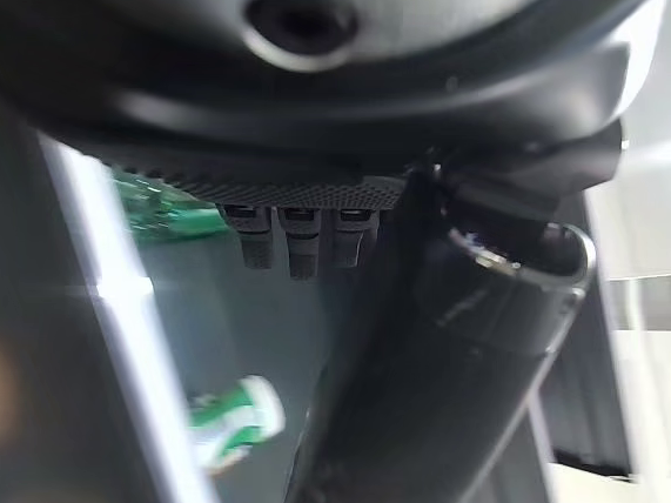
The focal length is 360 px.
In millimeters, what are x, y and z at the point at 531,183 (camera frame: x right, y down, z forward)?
(29, -10, 53)

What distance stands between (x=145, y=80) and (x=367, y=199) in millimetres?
42

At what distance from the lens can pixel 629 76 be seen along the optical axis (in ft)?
0.158

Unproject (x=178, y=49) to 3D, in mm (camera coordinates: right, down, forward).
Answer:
(-20, -25, 47)

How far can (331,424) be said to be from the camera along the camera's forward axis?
0.193ft

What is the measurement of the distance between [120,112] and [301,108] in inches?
1.01

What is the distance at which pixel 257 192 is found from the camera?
72 millimetres

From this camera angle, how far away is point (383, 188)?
0.068 m

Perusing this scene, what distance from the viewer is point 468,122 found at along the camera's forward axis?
0.164 feet

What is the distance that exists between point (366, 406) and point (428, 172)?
3.7 centimetres

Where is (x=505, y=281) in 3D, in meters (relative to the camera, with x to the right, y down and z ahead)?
(0.022, 0.004, 0.045)

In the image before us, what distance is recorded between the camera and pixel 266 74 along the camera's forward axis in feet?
0.159

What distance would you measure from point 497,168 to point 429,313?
0.023 metres

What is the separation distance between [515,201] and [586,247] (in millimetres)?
12

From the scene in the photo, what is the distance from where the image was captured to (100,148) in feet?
0.189

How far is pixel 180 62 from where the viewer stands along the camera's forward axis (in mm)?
48

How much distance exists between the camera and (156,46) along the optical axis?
4.7 cm

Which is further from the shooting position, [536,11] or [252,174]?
[252,174]
